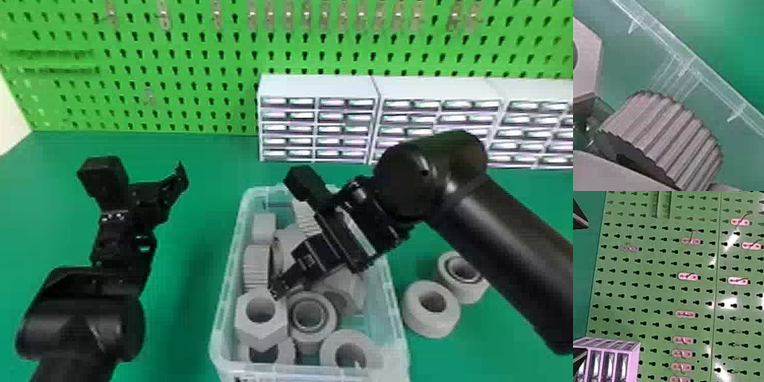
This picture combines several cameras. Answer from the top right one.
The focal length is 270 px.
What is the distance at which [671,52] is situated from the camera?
187 millimetres

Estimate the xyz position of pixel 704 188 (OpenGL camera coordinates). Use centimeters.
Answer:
(2.9, -7.3, -21.1)

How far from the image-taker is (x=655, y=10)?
0.39 m

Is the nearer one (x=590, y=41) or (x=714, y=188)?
(x=590, y=41)

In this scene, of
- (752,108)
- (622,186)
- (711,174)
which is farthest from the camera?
(711,174)

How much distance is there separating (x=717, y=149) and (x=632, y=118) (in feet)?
0.24

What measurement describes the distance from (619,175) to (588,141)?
0.16 m

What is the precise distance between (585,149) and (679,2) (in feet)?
0.85

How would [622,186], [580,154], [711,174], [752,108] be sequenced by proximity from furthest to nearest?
[711,174] → [752,108] → [580,154] → [622,186]

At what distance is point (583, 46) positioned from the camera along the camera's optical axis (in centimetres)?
20.0

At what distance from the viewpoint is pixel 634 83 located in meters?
0.23

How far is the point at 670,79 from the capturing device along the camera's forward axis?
203 mm

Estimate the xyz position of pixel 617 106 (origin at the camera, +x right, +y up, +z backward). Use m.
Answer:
(-0.055, -0.011, -0.282)

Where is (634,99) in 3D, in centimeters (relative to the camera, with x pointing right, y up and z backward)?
(-2.8, -0.4, -21.8)

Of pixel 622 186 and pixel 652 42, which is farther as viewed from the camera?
pixel 652 42

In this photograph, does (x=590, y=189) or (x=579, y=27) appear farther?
(x=579, y=27)

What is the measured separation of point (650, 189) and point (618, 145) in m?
0.08

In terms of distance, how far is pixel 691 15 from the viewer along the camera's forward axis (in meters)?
0.41

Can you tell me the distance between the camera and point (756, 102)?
377 millimetres

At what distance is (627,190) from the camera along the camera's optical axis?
12.7cm

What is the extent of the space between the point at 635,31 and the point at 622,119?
65 mm

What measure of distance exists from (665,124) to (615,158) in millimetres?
65

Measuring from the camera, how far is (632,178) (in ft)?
0.42
